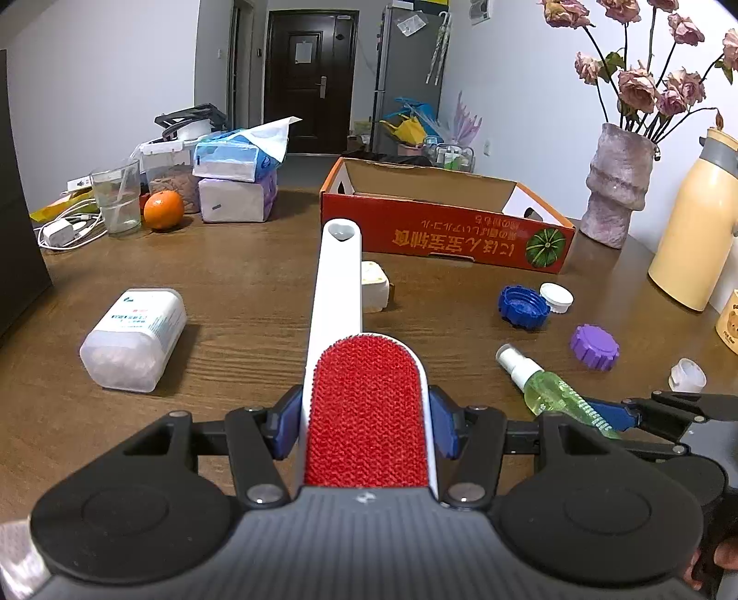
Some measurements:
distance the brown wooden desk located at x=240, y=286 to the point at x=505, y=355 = 25.8 centimeters
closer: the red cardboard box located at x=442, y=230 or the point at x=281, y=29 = the red cardboard box located at x=442, y=230
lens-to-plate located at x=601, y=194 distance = no plate in this image
